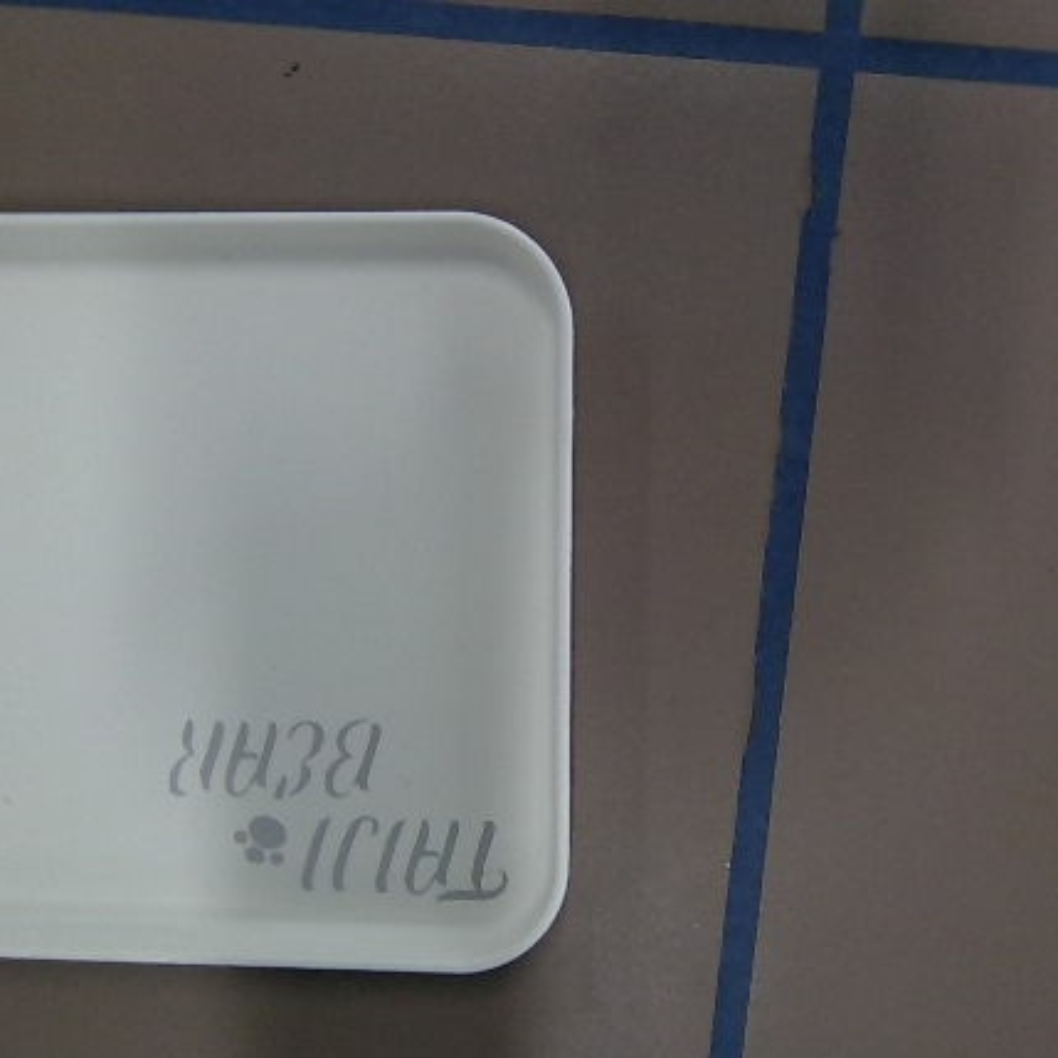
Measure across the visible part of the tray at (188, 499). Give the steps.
True size ≈ 22.5 cm
Edge pixels: (187, 215), (187, 960)
Size in pixels = 960 − 215 = 745 px
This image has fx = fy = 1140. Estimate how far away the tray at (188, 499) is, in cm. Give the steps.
Depth = focal length × true size ÷ size in pixels = 1140 × 22.5 ÷ 745 = 34.4 cm
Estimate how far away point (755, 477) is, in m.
0.34
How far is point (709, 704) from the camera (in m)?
0.34
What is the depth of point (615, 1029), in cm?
35.3
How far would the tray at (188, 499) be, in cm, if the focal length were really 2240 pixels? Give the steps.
Depth = focal length × true size ÷ size in pixels = 2240 × 22.5 ÷ 745 = 67.7 cm
